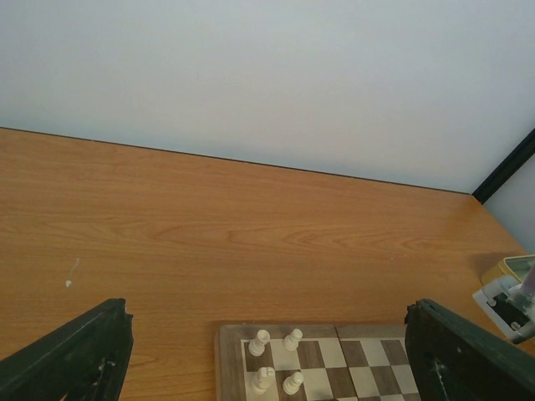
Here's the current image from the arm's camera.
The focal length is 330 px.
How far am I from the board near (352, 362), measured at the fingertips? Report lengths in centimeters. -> approximately 32.9 cm
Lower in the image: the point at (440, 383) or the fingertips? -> the point at (440, 383)
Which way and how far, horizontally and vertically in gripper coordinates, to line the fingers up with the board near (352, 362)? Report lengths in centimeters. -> right by 9.6 cm, down by 25.1 cm
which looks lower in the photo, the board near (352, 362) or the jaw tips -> the board near (352, 362)
